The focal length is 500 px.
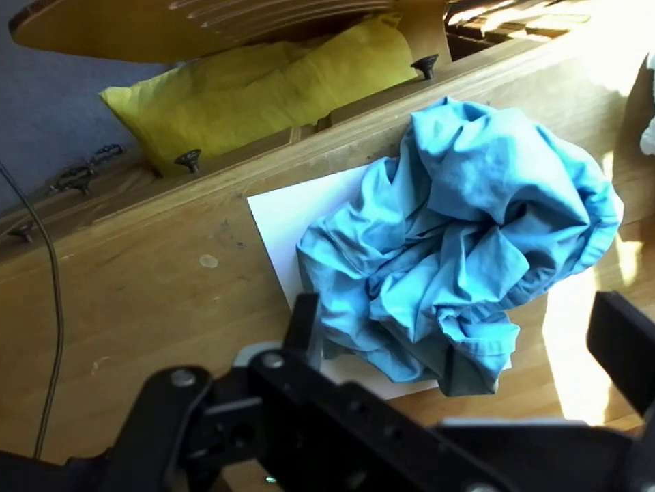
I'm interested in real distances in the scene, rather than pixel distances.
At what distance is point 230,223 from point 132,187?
0.876 feet

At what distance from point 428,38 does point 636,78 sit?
374 mm

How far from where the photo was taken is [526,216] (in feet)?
1.24

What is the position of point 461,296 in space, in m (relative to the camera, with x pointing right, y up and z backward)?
(0.108, -0.041, -0.396)

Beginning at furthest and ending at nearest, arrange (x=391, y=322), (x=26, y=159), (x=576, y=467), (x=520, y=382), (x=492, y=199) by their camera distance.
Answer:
(x=26, y=159)
(x=520, y=382)
(x=391, y=322)
(x=492, y=199)
(x=576, y=467)

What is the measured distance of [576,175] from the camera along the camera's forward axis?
37.0cm

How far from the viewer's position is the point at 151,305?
526mm

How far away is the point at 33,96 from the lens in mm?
1178

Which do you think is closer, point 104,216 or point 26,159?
point 104,216

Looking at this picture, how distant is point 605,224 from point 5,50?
4.106ft

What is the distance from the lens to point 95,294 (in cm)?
52.0

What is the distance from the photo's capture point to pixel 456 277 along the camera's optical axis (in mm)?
403

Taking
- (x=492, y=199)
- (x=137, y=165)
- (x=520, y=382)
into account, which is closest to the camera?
(x=492, y=199)

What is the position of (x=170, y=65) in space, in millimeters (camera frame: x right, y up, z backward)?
(-346, 402, -1149)

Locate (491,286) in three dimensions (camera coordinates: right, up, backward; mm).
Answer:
(129, -32, -386)

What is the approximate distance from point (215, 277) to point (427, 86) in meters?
0.28

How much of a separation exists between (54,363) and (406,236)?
0.39 metres

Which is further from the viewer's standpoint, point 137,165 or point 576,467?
point 137,165

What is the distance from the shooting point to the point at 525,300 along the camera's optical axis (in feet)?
1.31

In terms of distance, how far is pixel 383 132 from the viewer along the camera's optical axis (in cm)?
44.2

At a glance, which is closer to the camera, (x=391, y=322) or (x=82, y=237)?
(x=391, y=322)

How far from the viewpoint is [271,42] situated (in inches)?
28.97

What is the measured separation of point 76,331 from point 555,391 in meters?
0.54
